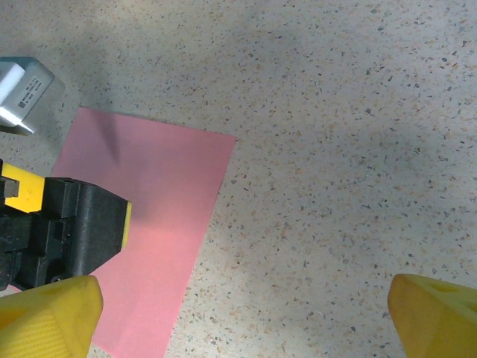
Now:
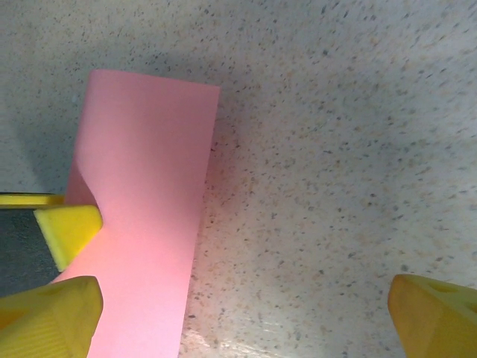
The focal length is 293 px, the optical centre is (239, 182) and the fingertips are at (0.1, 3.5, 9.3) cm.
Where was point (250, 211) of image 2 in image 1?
[281, 256]
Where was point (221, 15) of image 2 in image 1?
[265, 60]
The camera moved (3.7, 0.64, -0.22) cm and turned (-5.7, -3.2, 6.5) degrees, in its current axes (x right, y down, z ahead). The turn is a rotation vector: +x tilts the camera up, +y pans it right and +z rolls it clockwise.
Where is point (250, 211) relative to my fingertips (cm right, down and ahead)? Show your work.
Match in image 1: (281, 256)
Lens distortion: small
With the camera's turn undone = (281, 256) rotated by (5.7, 3.2, -6.5) degrees = (303, 220)
Parallax in x = 303 - 250 = 53 px
Pixels from centre = 303 - 239 = 64 px
Depth = (focal length * move right - pixels from centre * move ahead) / parallax = (293 * 3.7 - 64 * (-0.22)) / 53 = (1084.1 - (-14.08)) / 53 = 1098.18 / 53 = 20.7 cm
Right of the camera = (x - centre x) * depth / focal length = (250 - 239) * 20.7 / 293 = 0.8 cm
Down from the camera = (y - centre y) * depth / focal length = (211 - 182) * 20.7 / 293 = 2.0 cm
From the fingertips = (right, down, depth) - fingertips = (0.8, 2.0, 20.7) - (0.1, 3.5, 9.3) = (0.7, -1.5, 11.4) cm
Is that point where the fingertips would close? no
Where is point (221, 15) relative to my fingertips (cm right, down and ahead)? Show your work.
Match in image 1: (265, 60)
Lens distortion: small
With the camera's turn undone = (265, 60) rotated by (5.7, 3.2, -6.5) degrees = (267, 20)
Parallax in x = 267 - 221 = 46 px
Pixels from centre = 267 - 239 = 28 px
Depth = (focal length * move right - pixels from centre * move ahead) / parallax = (293 * 3.7 - 28 * (-0.22)) / 46 = (1084.1 - (-6.16)) / 46 = 1090.26 / 46 = 23.7 cm
Right of the camera = (x - centre x) * depth / focal length = (221 - 239) * 23.7 / 293 = -1.5 cm
Down from the camera = (y - centre y) * depth / focal length = (15 - 182) * 23.7 / 293 = -13.5 cm
From the fingertips = (right, down, depth) - fingertips = (-1.5, -13.5, 23.7) - (0.1, 3.5, 9.3) = (-1.6, -17.0, 14.4) cm
Is that point where the fingertips would close? no
